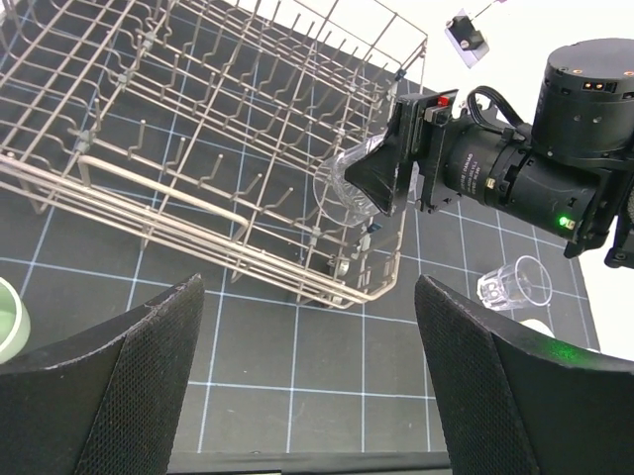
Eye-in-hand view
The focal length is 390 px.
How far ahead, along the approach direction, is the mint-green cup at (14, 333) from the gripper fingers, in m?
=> Around 0.063 m to go.
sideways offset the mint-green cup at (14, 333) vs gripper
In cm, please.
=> Roughly 24.5 cm left for the mint-green cup at (14, 333).
